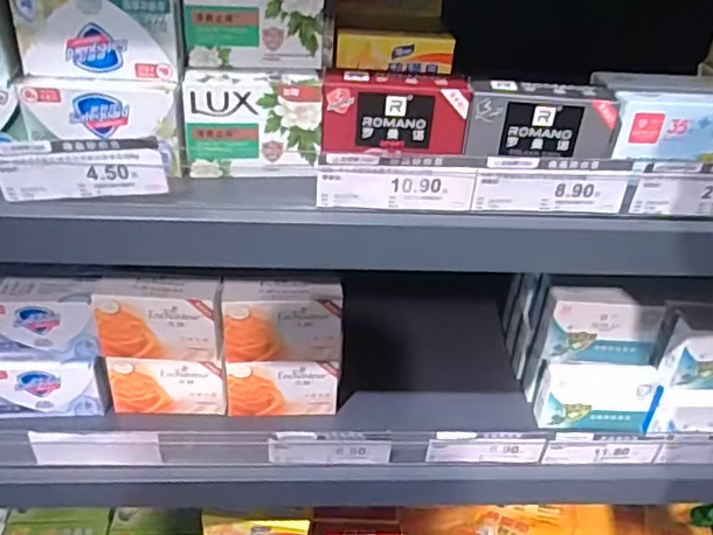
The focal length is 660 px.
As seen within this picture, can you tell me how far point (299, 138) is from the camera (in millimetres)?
448

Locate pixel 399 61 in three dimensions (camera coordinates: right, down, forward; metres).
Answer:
(0.037, -0.177, 0.566)

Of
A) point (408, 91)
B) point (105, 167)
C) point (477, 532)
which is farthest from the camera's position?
point (477, 532)

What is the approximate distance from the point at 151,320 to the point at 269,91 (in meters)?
0.221

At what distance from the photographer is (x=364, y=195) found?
42.0 centimetres

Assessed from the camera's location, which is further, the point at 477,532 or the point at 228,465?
the point at 477,532

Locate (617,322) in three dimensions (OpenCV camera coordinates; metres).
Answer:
(0.228, 0.048, 0.576)

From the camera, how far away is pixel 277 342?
0.557m

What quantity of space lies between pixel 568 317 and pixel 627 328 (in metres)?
0.055

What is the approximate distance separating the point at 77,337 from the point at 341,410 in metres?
0.241

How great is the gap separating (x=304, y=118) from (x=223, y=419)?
30.7cm

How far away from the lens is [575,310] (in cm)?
57.0

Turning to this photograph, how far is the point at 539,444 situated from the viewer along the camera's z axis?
565 mm

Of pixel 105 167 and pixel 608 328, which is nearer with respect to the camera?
pixel 105 167

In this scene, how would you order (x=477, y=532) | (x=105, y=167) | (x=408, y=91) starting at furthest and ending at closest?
(x=477, y=532)
(x=408, y=91)
(x=105, y=167)

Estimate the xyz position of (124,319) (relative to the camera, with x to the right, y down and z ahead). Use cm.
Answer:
(-18.9, 4.2, 53.9)

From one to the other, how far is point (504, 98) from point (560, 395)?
288 mm

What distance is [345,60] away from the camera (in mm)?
563

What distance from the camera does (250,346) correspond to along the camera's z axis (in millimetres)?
555

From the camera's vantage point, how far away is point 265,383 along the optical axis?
0.583m

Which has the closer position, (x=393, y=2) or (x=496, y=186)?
(x=496, y=186)

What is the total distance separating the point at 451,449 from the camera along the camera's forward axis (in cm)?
56.0

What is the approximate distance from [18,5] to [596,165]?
37.0cm
